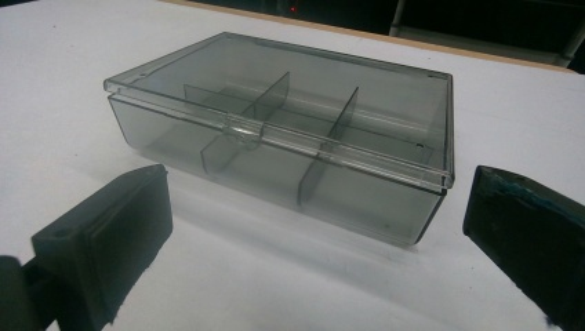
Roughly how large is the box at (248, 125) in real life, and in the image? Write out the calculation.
Actual span ≈ 17.9 cm
Endpoints: (109, 99), (453, 165)
Apparent span = √((453 - 109)² + (165 - 99)²) = 350 px
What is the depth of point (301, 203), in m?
0.158
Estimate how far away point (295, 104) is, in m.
0.261
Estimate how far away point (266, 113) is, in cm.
23.5
